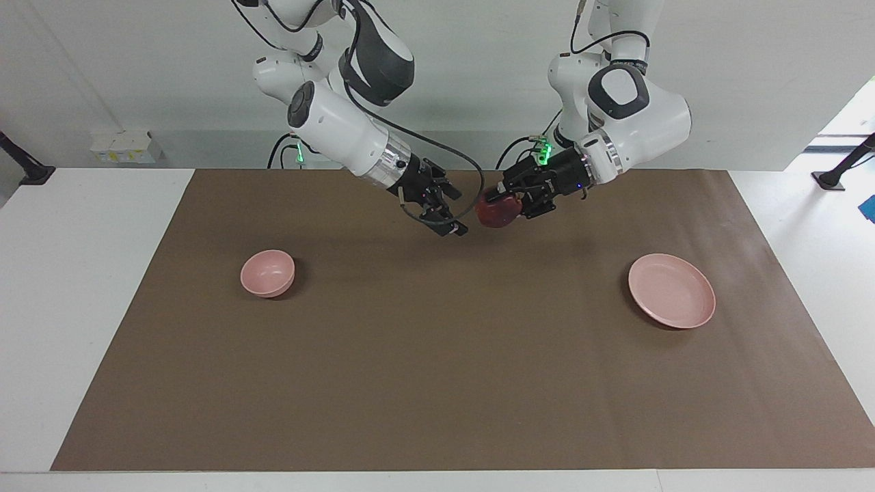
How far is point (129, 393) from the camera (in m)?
0.850
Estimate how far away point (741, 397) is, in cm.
86.3
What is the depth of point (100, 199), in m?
1.155
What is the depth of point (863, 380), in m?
0.893
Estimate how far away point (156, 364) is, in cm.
88.5
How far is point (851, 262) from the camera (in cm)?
107.4
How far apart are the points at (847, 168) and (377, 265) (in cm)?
135.5
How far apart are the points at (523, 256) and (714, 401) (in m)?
0.498
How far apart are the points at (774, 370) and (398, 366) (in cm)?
80.8
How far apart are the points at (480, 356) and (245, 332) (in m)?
0.520
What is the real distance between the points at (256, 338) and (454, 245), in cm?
51.2
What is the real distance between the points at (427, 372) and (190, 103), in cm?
160.8
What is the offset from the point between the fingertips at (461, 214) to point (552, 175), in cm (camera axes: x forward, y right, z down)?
-6.8, 15.3, -6.1
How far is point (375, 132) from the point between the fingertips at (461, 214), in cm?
24.0
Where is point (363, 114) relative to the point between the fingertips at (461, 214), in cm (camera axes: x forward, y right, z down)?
-17.8, -15.1, -13.1
